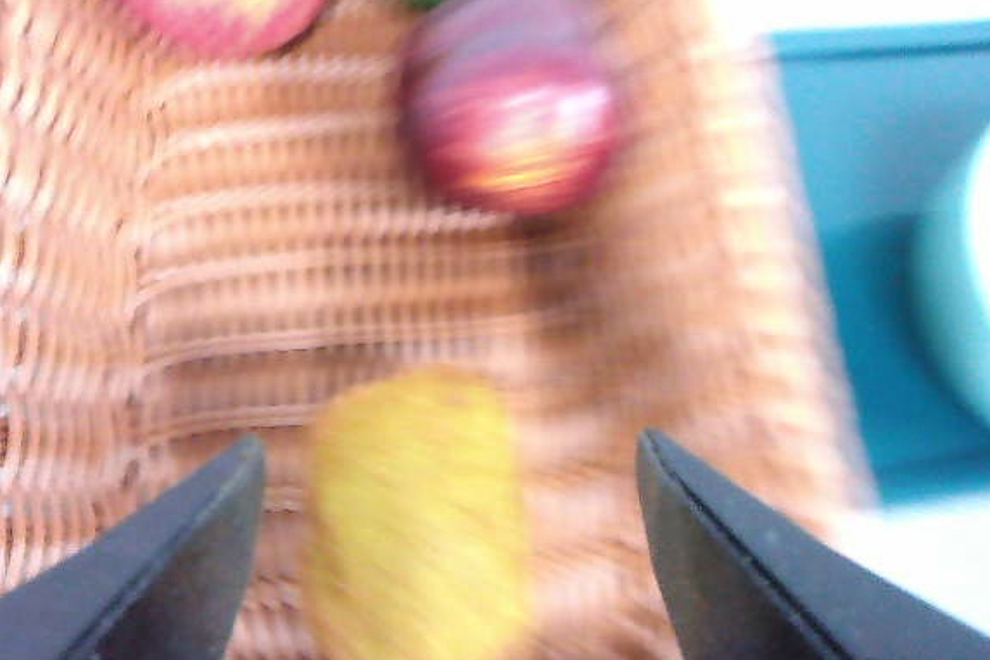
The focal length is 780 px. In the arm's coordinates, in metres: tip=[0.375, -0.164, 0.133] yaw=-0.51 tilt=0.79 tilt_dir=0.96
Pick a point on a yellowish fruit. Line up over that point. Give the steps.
Yellowish fruit: at (415, 527)
Spot straight below the gripper: (435, 500)
Offset right in the picture ≈ -0.005 m
Offset up in the picture ≈ -0.006 m
Picture right, in the arm's axes = (cos(yaw), sin(yaw)) = (cos(-0.51), sin(-0.51)) = (0.873, -0.488)
Picture up, in the arm's axes = (-sin(yaw), cos(yaw)) = (0.488, 0.873)
Move = offset right * picture right + offset up * picture up = -0.005 * (0.873, -0.488) + (-0.006) * (0.488, 0.873) = (-0.007, -0.003) m
New position = tip + move = (0.375, -0.164) + (-0.007, -0.003) = (0.368, -0.167) m
Distance to move = sqrt((-0.007)^2 + (-0.003)^2) = 0.008 m
Lined up before moving (within 0.02 m)? 0.008 < 0.02, so yes
